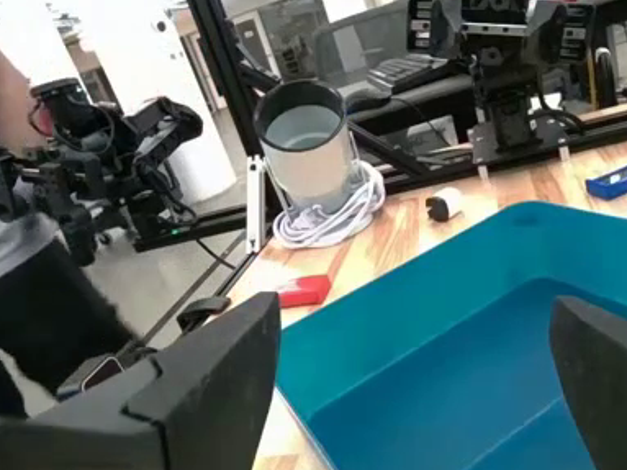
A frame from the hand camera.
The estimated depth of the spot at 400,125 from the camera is 1109 mm.
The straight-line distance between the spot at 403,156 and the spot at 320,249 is 194 mm.
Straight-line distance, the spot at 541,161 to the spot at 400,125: 461 mm.
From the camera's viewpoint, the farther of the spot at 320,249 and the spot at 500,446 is the spot at 320,249.
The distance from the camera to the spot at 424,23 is 535 mm.
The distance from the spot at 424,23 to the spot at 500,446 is 445 mm.
